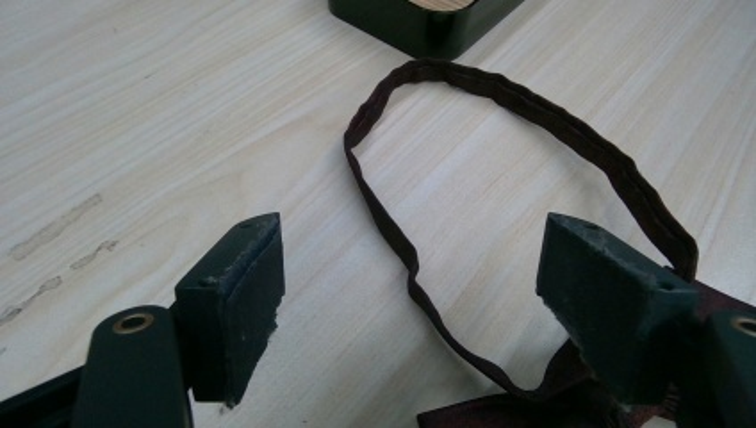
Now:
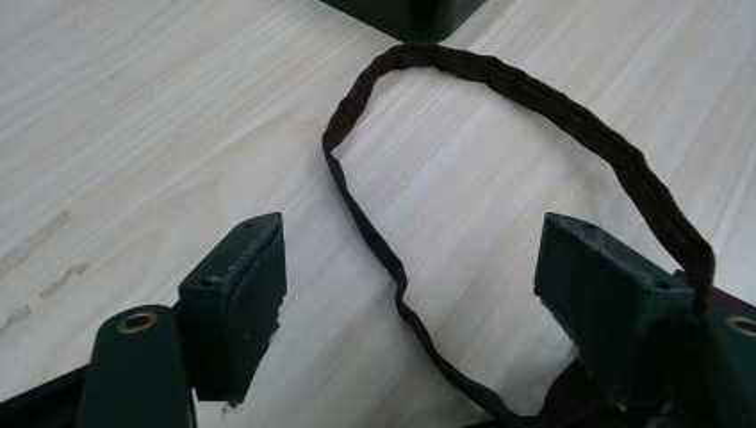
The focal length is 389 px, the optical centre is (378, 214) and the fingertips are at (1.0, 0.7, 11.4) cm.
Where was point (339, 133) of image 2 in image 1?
[358, 134]
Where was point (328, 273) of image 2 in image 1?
[344, 258]
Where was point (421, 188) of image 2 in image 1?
[432, 186]
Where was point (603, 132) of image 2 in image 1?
[598, 142]
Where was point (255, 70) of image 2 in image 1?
[281, 77]
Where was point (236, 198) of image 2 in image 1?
[259, 188]
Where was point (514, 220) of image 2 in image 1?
[517, 218]
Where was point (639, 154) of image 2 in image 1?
[630, 161]
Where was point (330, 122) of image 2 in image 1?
[351, 122]
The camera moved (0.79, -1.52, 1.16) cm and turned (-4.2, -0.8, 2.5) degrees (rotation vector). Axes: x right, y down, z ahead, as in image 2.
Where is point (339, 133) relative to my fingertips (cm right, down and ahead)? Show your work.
Same point in image 1: (358, 134)
Lens distortion: small
With the camera's turn undone = (358, 134) rotated by (4.2, 0.8, -2.5) degrees = (359, 105)
Parallax in y = 105 - 133 = -28 px
Pixels from centre = 105 - 214 = -109 px
Depth = (focal length × move down - pixels from centre × move ahead) / parallax = (389 × (-1.52) - (-109) × 1.16) / (-28) = (-591.28 - (-126.44)) / (-28) = -464.84 / (-28) = 16.6 cm
Right of the camera = (x - centre x) × depth / focal length = (339 - 378) × 16.6 / 389 = -1.7 cm
Down from the camera = (y - centre y) × depth / focal length = (133 - 214) × 16.6 / 389 = -3.5 cm
From the fingertips = (right, down, depth) - fingertips = (-1.7, -3.5, 16.6) - (1.0, 0.7, 11.4) = (-2.7, -4.2, 5.2) cm
Between the fingers? no
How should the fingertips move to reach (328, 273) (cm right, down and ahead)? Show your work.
Same point in image 1: (344, 258)
Lens distortion: small
With the camera's turn undone = (344, 258) rotated by (4.2, 0.8, -2.5) degrees = (351, 231)
Parallax in y = 231 - 273 = -42 px
Pixels from centre = 231 - 214 = 17 px
Depth = (focal length × move down - pixels from centre × move ahead) / parallax = (389 × (-1.52) - 17 × 1.16) / (-42) = (-591.28 - 19.72) / (-42) = -611 / (-42) = 14.5 cm
Right of the camera = (x - centre x) × depth / focal length = (328 - 378) × 14.5 / 389 = -1.9 cm
Down from the camera = (y - centre y) × depth / focal length = (273 - 214) × 14.5 / 389 = 2.2 cm
From the fingertips = (right, down, depth) - fingertips = (-1.9, 2.2, 14.5) - (1.0, 0.7, 11.4) = (-2.9, 1.5, 3.1) cm
Between the fingers? no
